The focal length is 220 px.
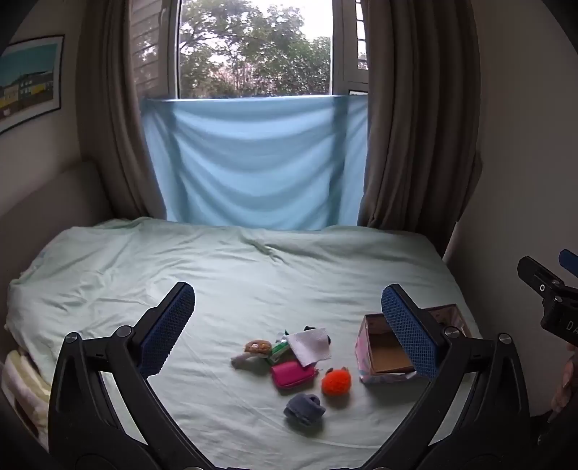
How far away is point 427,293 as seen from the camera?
69.7cm

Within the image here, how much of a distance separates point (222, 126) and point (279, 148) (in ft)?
1.052

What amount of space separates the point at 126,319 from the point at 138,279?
8.95 inches

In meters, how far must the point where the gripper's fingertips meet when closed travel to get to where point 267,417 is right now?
0.524

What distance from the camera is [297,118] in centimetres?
98.9

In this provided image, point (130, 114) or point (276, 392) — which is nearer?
point (276, 392)

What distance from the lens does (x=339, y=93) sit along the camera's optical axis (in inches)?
37.46

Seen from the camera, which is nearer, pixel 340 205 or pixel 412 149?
pixel 412 149

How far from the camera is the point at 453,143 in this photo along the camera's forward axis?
795 millimetres

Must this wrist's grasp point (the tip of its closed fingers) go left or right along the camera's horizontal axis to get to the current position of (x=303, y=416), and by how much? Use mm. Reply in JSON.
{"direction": "right", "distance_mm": 33}

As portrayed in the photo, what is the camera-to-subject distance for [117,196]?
102.4cm

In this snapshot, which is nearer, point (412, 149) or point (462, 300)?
point (462, 300)

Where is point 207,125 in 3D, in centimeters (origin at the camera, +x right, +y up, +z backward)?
(-42.9, 52.5, -102.8)

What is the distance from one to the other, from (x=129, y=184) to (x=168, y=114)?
437mm

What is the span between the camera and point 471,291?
80.4cm

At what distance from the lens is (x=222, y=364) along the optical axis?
534 mm

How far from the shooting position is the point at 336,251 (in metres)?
0.896

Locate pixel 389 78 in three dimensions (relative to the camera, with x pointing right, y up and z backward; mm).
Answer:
(415, 609, -705)

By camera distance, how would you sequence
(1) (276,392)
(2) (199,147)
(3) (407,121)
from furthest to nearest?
(2) (199,147), (3) (407,121), (1) (276,392)

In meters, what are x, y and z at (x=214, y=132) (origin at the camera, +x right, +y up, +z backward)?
(-0.388, 0.489, -1.046)

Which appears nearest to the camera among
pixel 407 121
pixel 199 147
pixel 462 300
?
pixel 462 300

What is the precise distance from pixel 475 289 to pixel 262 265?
3.422ft

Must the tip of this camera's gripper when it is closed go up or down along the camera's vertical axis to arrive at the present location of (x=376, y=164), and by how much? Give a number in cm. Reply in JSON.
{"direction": "up", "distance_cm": 30.1}

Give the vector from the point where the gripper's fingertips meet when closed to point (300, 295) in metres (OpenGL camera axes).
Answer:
(0.038, -0.210, -0.632)

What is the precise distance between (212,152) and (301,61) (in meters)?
0.668

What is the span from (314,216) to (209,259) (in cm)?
62.6

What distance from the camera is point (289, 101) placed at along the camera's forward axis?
3.108 ft
